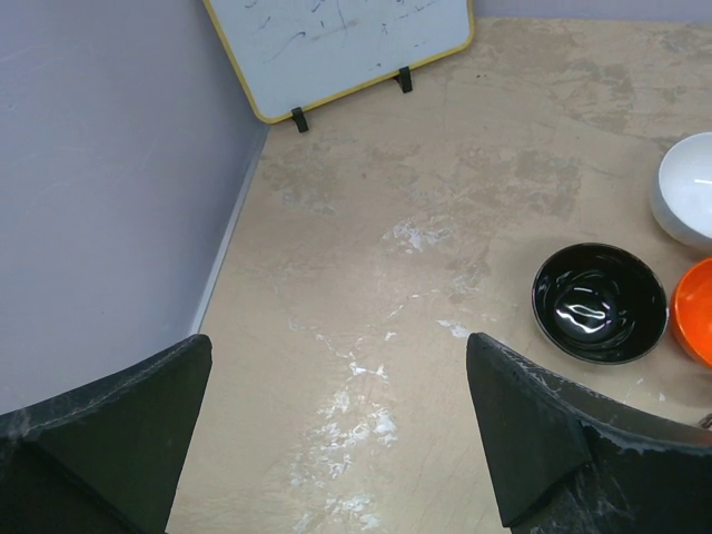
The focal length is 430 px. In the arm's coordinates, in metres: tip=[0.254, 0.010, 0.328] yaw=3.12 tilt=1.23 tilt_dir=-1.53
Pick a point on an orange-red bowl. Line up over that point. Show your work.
Orange-red bowl: pixel (693, 294)
Going straight down, the gripper lands at: (399, 415)
Error right in the image ≈ 0.275 m
Error up in the image ≈ 0.098 m
Image right, in the arm's axes = (cos(yaw), sin(yaw)) = (cos(3.12), sin(3.12)) = (-1.000, 0.022)
Image up, in the arm's axes = (-sin(yaw), cos(yaw)) = (-0.022, -1.000)
Move = error right * image right + error up * image up = 0.275 * (-1.000, 0.022) + 0.098 * (-0.022, -1.000) = (-0.277, -0.092) m
Goal = tip + move = (0.254, 0.010) + (-0.277, -0.092) = (-0.023, -0.082) m
Distance to move = sqrt((-0.277)^2 + (-0.092)^2) = 0.292 m
Lined up before the move (within 0.02 m)? 0.292 >= 0.02, so no
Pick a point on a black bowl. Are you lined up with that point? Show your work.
Black bowl: pixel (599, 300)
Going straight down, the gripper lands at: (399, 415)
Error right in the image ≈ 0.199 m
Error up in the image ≈ 0.100 m
Image right, in the arm's axes = (cos(yaw), sin(yaw)) = (cos(3.12), sin(3.12)) = (-1.000, 0.022)
Image up, in the arm's axes = (-sin(yaw), cos(yaw)) = (-0.022, -1.000)
Move = error right * image right + error up * image up = 0.199 * (-1.000, 0.022) + 0.100 * (-0.022, -1.000) = (-0.201, -0.096) m
Goal = tip + move = (0.254, 0.010) + (-0.201, -0.096) = (0.053, -0.086) m
Distance to move = sqrt((-0.201)^2 + (-0.096)^2) = 0.223 m
Lined up (within 0.02 m)? 0.223 >= 0.02, so no
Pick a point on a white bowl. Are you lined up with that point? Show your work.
White bowl: pixel (681, 200)
Going straight down, the gripper lands at: (399, 415)
Error right in the image ≈ 0.296 m
Error up in the image ≈ 0.200 m
Image right, in the arm's axes = (cos(yaw), sin(yaw)) = (cos(3.12), sin(3.12)) = (-1.000, 0.022)
Image up, in the arm's axes = (-sin(yaw), cos(yaw)) = (-0.022, -1.000)
Move = error right * image right + error up * image up = 0.296 * (-1.000, 0.022) + 0.200 * (-0.022, -1.000) = (-0.300, -0.193) m
Goal = tip + move = (0.254, 0.010) + (-0.300, -0.193) = (-0.046, -0.183) m
Distance to move = sqrt((-0.300)^2 + (-0.193)^2) = 0.357 m
Lined up (within 0.02 m)? 0.357 >= 0.02, so no
